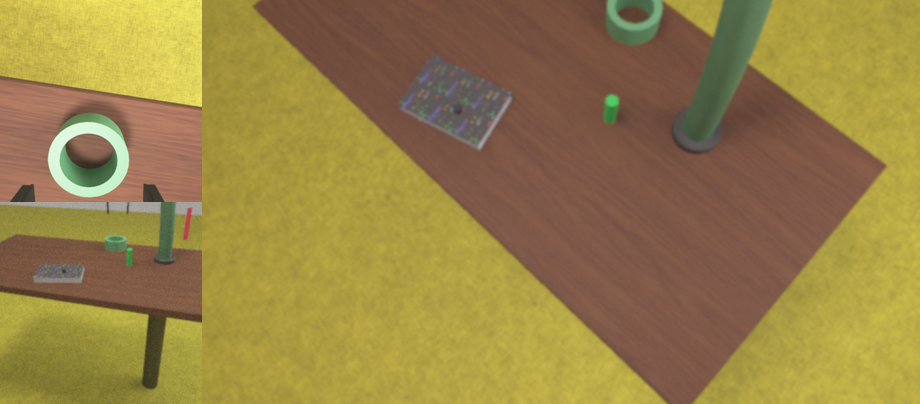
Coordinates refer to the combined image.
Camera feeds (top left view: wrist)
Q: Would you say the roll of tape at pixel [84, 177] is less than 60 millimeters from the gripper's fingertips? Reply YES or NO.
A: NO.
